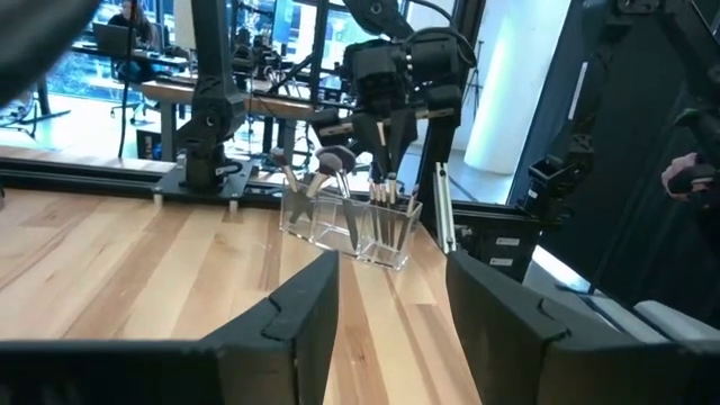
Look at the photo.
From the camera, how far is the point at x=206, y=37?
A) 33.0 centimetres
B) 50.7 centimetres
B) 50.7 centimetres
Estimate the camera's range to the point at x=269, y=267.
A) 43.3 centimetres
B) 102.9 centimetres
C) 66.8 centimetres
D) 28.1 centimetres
A) 43.3 centimetres
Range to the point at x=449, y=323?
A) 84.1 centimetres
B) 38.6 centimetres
B) 38.6 centimetres
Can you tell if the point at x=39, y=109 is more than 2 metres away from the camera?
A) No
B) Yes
B) Yes
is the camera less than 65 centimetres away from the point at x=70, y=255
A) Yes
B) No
A) Yes
